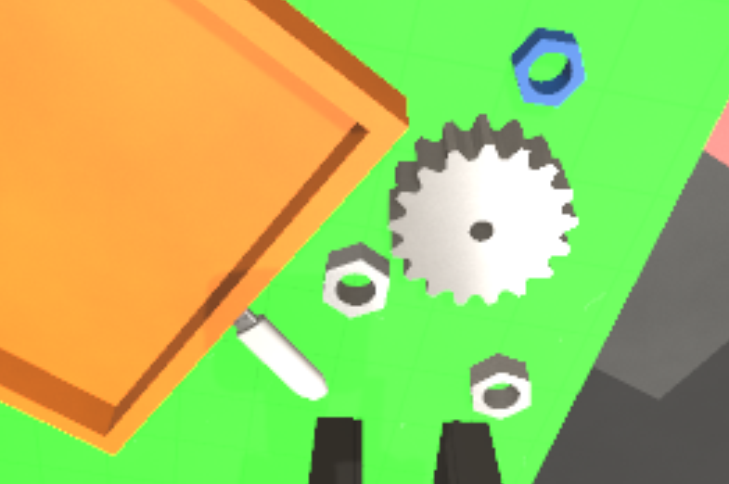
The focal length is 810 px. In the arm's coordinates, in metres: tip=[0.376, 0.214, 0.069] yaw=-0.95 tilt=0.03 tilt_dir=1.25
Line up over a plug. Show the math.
Plug: pixel (279, 354)
Spot straight below the gripper: (388, 120)
Error right in the image ≈ -0.032 m
Error up in the image ≈ -0.081 m
Image right, in the arm's axes = (cos(yaw), sin(yaw)) = (cos(-0.95), sin(-0.95)) = (0.582, -0.813)
Image up, in the arm's axes = (-sin(yaw), cos(yaw)) = (0.813, 0.582)
Move = error right · image right + error up · image up = -0.032 · (0.582, -0.813) + (-0.081) · (0.813, 0.582) = (-0.084, -0.021) m
Target = tip + move = (0.376, 0.214) + (-0.084, -0.021) = (0.292, 0.193) m
Distance to move = √((-0.084)² + (-0.021)²) = 0.087 m
Lined up before moving (within 0.02 m)? 0.087 ≥ 0.02, so no
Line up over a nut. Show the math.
Nut: pixel (557, 84)
Spot straight below the gripper: (388, 120)
Error right in the image ≈ 0.042 m
Error up in the image ≈ 0.013 m
Image right, in the arm's axes = (cos(yaw), sin(yaw)) = (cos(-0.95), sin(-0.95)) = (0.582, -0.813)
Image up, in the arm's axes = (-sin(yaw), cos(yaw)) = (0.813, 0.582)
Move = error right · image right + error up · image up = 0.042 · (0.582, -0.813) + 0.013 · (0.813, 0.582) = (0.035, -0.027) m
Target = tip + move = (0.376, 0.214) + (0.035, -0.027) = (0.411, 0.187) m
Distance to move = √(0.035² + (-0.027)²) = 0.044 m
Lined up before moving (within 0.02 m)? 0.044 ≥ 0.02, so no
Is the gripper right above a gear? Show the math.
Gear: pixel (474, 193)
Spot straight below the gripper: (388, 120)
Error right in the image ≈ 0.023 m
Error up in the image ≈ -0.012 m
Image right, in the arm's axes = (cos(yaw), sin(yaw)) = (cos(-0.95), sin(-0.95)) = (0.582, -0.813)
Image up, in the arm's axes = (-sin(yaw), cos(yaw)) = (0.813, 0.582)
Move = error right · image right + error up · image up = 0.023 · (0.582, -0.813) + (-0.012) · (0.813, 0.582) = (0.004, -0.026) m
Target = tip + move = (0.376, 0.214) + (0.004, -0.026) = (0.380, 0.188) m
Distance to move = √(0.004² + (-0.026)²) = 0.026 m
Lined up (within 0.02 m)? 0.026 ≥ 0.02, so no
